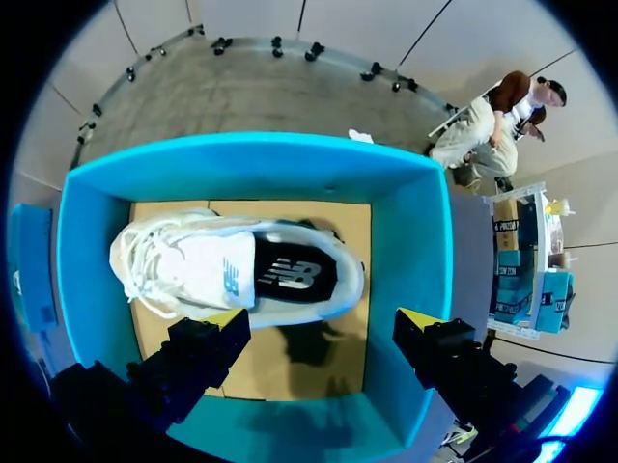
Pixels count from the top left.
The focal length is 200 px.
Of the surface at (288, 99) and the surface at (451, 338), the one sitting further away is the surface at (288, 99).
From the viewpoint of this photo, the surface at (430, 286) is 15 centimetres away.
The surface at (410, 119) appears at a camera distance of 126 centimetres.
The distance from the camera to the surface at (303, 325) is 24 centimetres.
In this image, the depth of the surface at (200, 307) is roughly 13 centimetres.
